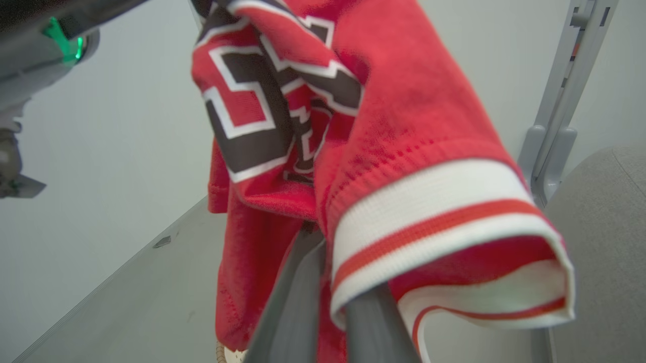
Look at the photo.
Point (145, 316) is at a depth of 59.5 centimetres.
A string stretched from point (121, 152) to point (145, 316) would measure 40.9 centimetres.
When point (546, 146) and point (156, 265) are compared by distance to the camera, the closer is point (546, 146).
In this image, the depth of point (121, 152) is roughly 59.6 centimetres.
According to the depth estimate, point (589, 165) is 36.9 centimetres from the camera.
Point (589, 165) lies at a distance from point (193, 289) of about 85.6 centimetres.
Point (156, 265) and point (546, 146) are 112.2 centimetres apart.
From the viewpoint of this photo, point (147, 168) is 65.5 centimetres away.
